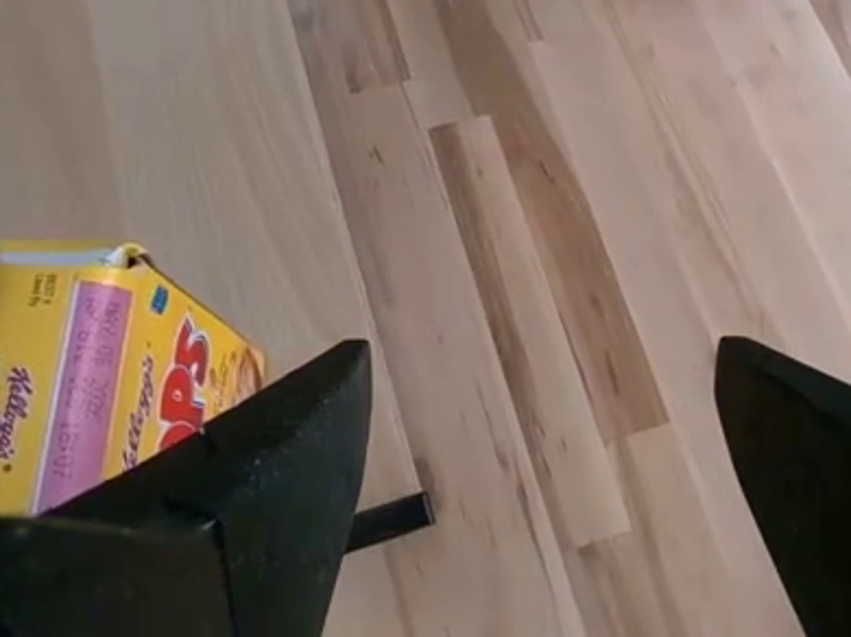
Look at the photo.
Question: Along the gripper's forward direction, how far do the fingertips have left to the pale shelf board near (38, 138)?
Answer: 20.6 cm

